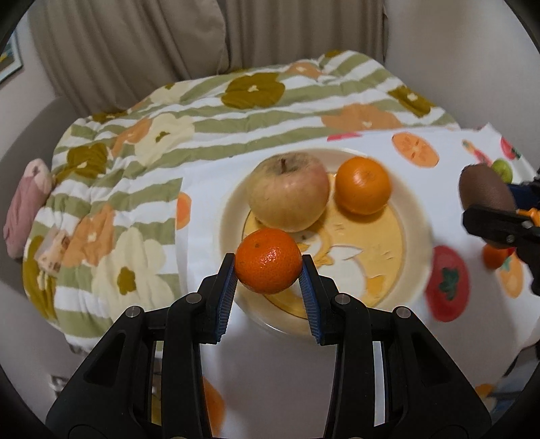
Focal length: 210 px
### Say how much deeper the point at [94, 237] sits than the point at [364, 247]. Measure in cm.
28 cm.

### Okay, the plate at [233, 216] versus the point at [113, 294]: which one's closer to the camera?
Looks like the plate at [233, 216].

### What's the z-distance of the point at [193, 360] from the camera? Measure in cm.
The depth is 5 cm.

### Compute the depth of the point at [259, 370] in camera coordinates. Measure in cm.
Maybe 13 cm.

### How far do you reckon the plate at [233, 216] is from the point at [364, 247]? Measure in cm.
Straight line: 13 cm.

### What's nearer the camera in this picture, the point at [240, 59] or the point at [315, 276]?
Pretty sure it's the point at [315, 276].

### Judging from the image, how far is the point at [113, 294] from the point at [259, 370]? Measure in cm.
Just about 44 cm.

